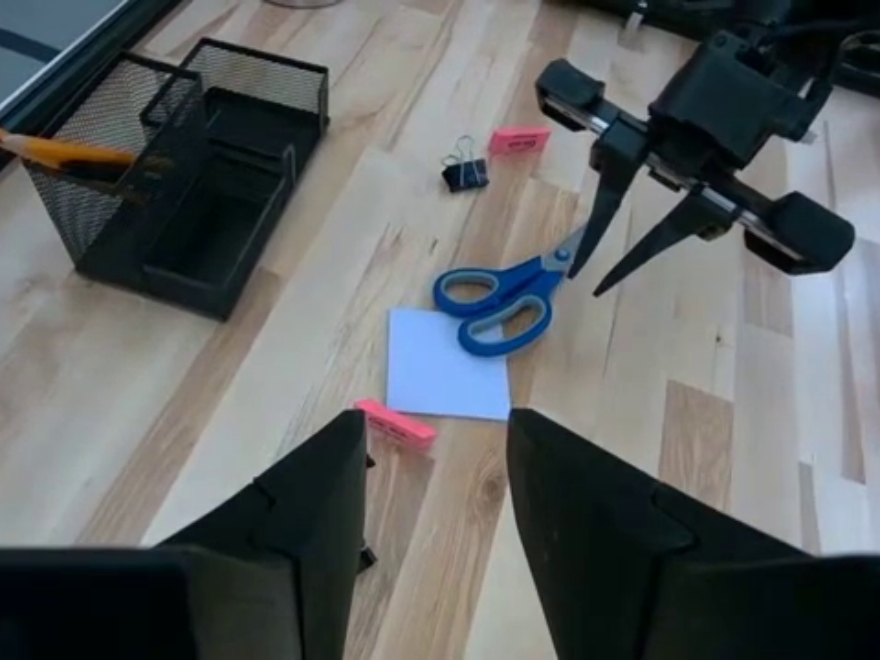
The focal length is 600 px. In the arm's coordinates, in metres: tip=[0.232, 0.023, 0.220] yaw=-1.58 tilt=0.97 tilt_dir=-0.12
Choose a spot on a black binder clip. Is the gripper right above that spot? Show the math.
Black binder clip: pixel (466, 173)
Spot straight below the gripper: (336, 635)
Offset right in the picture ~ 0.082 m
Offset up in the picture ~ 0.325 m
Picture right, in the arm's axes = (cos(yaw), sin(yaw)) = (cos(-1.58), sin(-1.58)) = (-0.009, -1.000)
Picture up, in the arm's axes = (-sin(yaw), cos(yaw)) = (1.000, -0.009)
Move = offset right * picture right + offset up * picture up = 0.082 * (-0.009, -1.000) + 0.325 * (1.000, -0.009) = (0.324, -0.085) m
Goal = tip + move = (0.232, 0.023) + (0.324, -0.085) = (0.556, -0.062) m
Length of the move = sqrt(0.324**2 + (-0.085)**2) = 0.335 m
Lined up (within 0.02 m)? 0.335 >= 0.02, so no
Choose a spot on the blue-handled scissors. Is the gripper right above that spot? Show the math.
Blue-handled scissors: pixel (523, 285)
Spot straight below the gripper: (336, 635)
Offset right in the picture ~ 0.116 m
Offset up in the picture ~ 0.219 m
Picture right, in the arm's axes = (cos(yaw), sin(yaw)) = (cos(-1.58), sin(-1.58)) = (-0.009, -1.000)
Picture up, in the arm's axes = (-sin(yaw), cos(yaw)) = (1.000, -0.009)
Move = offset right * picture right + offset up * picture up = 0.116 * (-0.009, -1.000) + 0.219 * (1.000, -0.009) = (0.218, -0.118) m
Goal = tip + move = (0.232, 0.023) + (0.218, -0.118) = (0.450, -0.095) m
Length of the move = sqrt(0.218**2 + (-0.118)**2) = 0.248 m
Lined up (within 0.02 m)? 0.248 >= 0.02, so no
